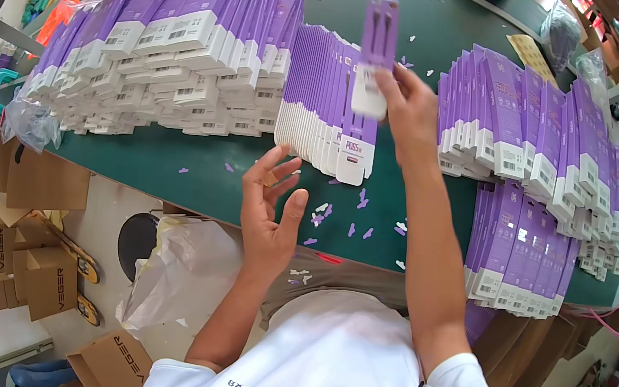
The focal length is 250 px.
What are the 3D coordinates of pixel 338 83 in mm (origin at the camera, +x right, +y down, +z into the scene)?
(50, -181, 382)

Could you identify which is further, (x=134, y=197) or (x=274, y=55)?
(x=134, y=197)

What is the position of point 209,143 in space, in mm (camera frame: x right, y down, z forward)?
(-182, -93, 427)

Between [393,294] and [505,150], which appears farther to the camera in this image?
[393,294]

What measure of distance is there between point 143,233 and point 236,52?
77.5 centimetres

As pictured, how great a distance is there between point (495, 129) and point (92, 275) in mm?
2077

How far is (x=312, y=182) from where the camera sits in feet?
1.34

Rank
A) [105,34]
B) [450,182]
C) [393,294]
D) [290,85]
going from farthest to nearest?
1. [393,294]
2. [450,182]
3. [290,85]
4. [105,34]

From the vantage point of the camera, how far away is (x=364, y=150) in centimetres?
39.8

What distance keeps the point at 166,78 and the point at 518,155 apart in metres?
0.48

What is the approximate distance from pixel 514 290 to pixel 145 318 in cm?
78.3

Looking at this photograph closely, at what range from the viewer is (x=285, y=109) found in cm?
35.7

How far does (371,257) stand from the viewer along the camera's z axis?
1.300 ft

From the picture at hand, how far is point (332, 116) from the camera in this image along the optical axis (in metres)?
0.38

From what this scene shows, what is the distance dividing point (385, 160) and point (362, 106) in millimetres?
115

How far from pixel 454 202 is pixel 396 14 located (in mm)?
338

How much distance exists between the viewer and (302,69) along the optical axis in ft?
1.20

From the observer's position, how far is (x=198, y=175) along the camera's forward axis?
1.393ft

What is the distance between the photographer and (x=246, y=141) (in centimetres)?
42.5

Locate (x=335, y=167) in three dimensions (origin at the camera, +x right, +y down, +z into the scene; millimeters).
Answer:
(40, -40, 378)

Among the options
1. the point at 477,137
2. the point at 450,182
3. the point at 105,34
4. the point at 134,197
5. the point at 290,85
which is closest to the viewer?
the point at 105,34

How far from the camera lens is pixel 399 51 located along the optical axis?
0.43 metres
